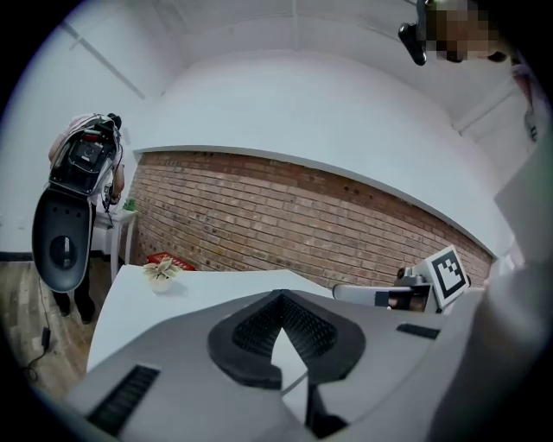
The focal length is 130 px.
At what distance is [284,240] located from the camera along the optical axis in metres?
0.831

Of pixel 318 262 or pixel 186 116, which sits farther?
pixel 186 116

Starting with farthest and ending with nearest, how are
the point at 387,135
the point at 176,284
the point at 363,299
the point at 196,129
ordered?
the point at 196,129, the point at 387,135, the point at 176,284, the point at 363,299

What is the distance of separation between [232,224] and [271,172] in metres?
0.458

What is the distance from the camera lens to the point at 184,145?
860 millimetres

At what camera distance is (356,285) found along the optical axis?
29.47 inches

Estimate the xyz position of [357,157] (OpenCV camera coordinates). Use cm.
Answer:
(49.6, -39.9, 68.7)

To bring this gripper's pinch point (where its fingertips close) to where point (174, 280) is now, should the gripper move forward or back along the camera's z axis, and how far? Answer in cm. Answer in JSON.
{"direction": "forward", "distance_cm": 20.9}

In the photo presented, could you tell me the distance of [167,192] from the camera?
987mm

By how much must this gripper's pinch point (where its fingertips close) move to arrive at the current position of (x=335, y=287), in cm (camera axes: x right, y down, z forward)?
(7.7, 4.3, 5.9)

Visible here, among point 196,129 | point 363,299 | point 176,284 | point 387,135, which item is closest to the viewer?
point 363,299

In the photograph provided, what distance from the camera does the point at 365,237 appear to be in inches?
30.44

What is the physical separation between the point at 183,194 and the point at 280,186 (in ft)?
2.680

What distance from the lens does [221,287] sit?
1.285 feet

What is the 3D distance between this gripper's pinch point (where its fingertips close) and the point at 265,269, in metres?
0.764

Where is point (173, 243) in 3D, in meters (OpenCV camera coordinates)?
(-0.873, 0.186, 0.925)

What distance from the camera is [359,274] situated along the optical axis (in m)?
0.754

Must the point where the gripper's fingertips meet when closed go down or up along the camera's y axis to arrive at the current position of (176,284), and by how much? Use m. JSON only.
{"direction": "down", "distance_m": 0.132}

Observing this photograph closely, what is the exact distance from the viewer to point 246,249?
851mm

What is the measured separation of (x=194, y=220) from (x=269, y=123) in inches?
35.47

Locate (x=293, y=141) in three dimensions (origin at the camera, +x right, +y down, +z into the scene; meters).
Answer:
(0.102, -0.508, 0.740)

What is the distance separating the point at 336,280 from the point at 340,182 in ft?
2.147

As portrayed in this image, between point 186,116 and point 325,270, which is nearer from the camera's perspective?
point 325,270

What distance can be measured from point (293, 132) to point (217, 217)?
2.573 ft

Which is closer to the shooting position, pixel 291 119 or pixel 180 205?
pixel 291 119

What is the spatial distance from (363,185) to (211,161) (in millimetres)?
1180

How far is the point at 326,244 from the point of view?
79.9cm
